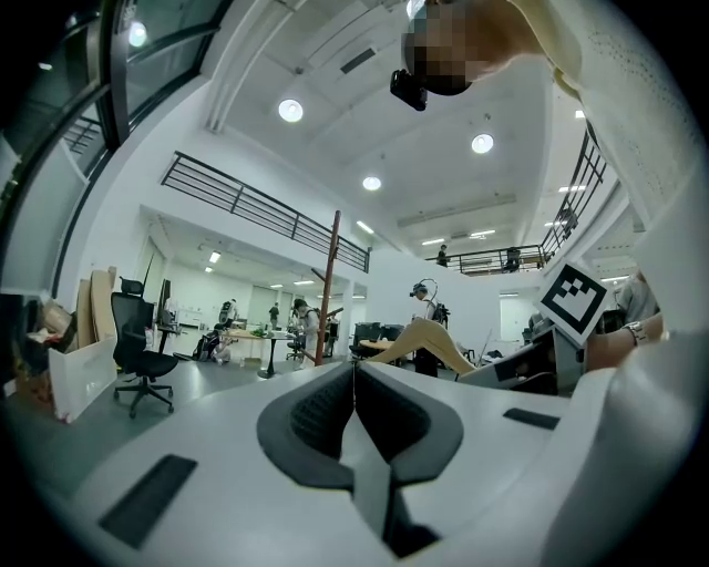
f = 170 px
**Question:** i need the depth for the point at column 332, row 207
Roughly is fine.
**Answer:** Around 5.7 m.

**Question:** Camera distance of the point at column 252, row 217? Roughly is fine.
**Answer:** Around 3.4 m.

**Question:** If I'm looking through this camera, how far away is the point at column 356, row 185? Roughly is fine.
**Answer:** Around 5.7 m.

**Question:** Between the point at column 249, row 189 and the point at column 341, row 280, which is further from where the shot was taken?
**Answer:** The point at column 341, row 280.

